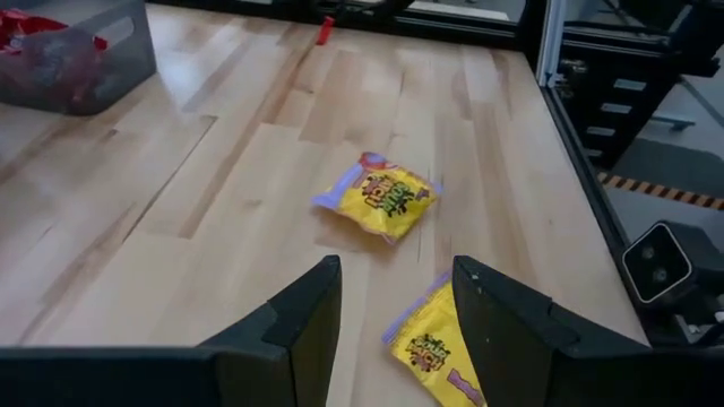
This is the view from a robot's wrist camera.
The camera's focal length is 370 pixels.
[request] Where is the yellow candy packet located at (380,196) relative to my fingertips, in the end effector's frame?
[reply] 0.001 m to the right, then 0.033 m down, then 0.170 m forward.
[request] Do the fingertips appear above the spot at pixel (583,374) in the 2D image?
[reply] Yes.
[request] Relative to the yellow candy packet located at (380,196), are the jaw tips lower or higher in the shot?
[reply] Lower.
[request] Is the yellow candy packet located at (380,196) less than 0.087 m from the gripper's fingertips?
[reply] No.
